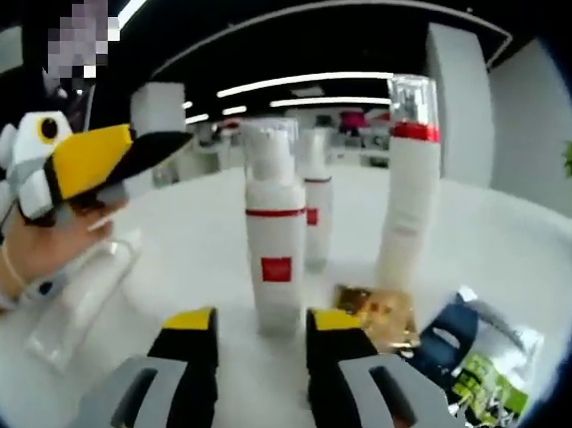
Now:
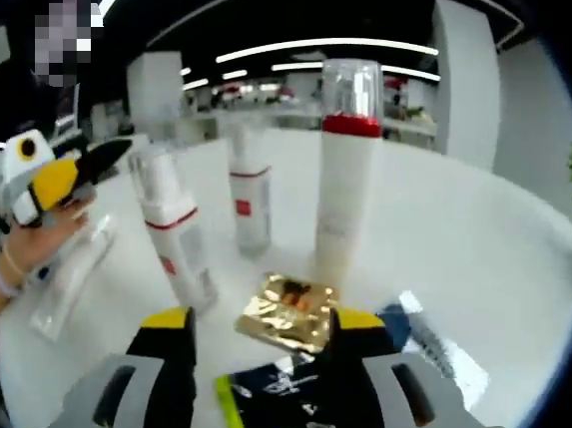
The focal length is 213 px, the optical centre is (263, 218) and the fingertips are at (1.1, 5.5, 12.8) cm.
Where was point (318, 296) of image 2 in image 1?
[396, 300]
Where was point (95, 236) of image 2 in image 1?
[118, 251]
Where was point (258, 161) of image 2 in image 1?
[323, 168]
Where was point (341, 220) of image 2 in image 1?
[411, 222]
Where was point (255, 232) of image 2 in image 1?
[320, 243]
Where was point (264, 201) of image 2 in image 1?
[329, 210]
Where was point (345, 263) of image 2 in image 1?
[412, 266]
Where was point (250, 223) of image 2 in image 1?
[317, 234]
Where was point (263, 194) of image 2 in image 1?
[328, 202]
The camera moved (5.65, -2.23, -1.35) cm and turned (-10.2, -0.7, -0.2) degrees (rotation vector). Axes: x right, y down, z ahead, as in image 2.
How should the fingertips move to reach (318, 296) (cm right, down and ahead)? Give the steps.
In image 1: (396, 300)
Lens distortion: too large to triangulate
Depth: about 15.5 cm
Right of the camera: about 4.3 cm
Down from the camera: about 6.2 cm
Offset = (right, down, depth) - fingertips = (4.3, 6.2, 15.5) - (1.1, 5.5, 12.8) = (3.2, 0.7, 2.7) cm
Between the fingers? no
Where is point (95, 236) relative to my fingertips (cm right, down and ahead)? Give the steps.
In image 1: (118, 251)
Lens distortion: too large to triangulate
Depth: about 20.1 cm
Right of the camera: about -20.8 cm
Down from the camera: about 2.3 cm
Offset = (right, down, depth) - fingertips = (-20.8, 2.3, 20.1) - (1.1, 5.5, 12.8) = (-21.9, -3.2, 7.3) cm
Between the fingers? no
